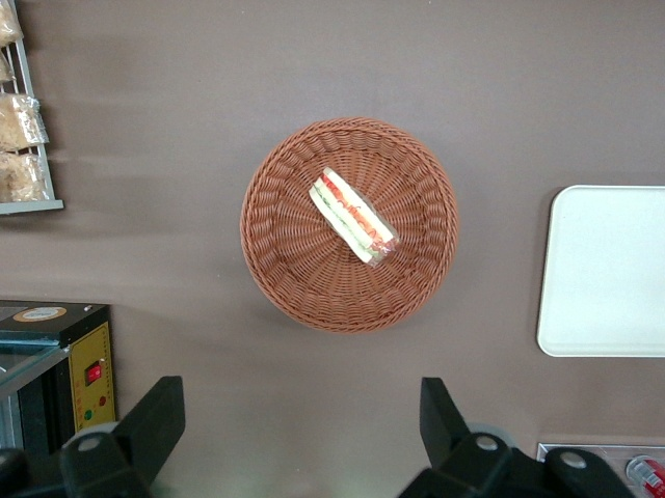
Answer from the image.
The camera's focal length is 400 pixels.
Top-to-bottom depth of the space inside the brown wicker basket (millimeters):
47
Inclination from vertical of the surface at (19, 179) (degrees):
75
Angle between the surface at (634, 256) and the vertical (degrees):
90
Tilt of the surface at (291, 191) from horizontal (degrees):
5
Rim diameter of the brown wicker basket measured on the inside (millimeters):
273
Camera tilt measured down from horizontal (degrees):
80
